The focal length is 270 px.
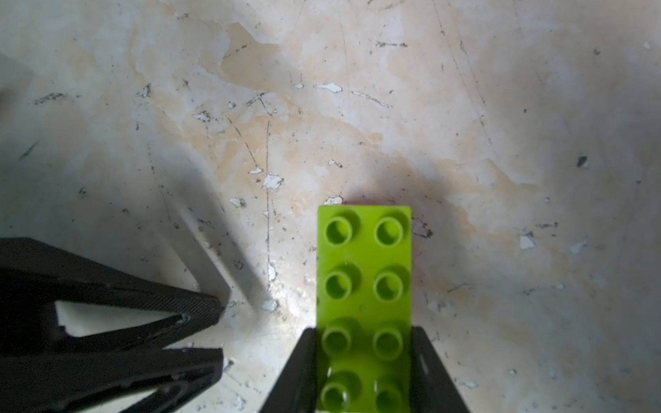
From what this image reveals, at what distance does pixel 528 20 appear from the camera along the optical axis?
10.9cm

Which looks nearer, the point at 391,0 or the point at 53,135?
the point at 391,0

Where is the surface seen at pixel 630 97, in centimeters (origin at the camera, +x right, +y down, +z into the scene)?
(13.1, -4.4, 10.3)

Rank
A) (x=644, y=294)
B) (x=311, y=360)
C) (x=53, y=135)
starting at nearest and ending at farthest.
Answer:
(x=311, y=360), (x=644, y=294), (x=53, y=135)

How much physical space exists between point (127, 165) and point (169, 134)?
0.026 m

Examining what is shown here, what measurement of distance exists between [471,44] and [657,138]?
0.290 ft

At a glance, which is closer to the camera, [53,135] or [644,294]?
[644,294]

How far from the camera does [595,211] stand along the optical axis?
4.25 inches

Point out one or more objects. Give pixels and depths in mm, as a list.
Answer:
- lime brick (365, 270): 83 mm

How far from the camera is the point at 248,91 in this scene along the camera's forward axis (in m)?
0.130

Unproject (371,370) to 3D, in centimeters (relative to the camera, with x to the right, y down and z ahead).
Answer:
(1.3, 4.5, 8.3)

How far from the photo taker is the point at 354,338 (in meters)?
0.084

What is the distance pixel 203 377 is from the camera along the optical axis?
0.104m

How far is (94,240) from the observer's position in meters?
0.146

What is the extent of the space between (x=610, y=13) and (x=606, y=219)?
0.278 ft

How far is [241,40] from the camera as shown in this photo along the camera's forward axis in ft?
0.426

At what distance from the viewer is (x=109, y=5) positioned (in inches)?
5.53

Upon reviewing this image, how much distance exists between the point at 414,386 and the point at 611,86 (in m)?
0.140
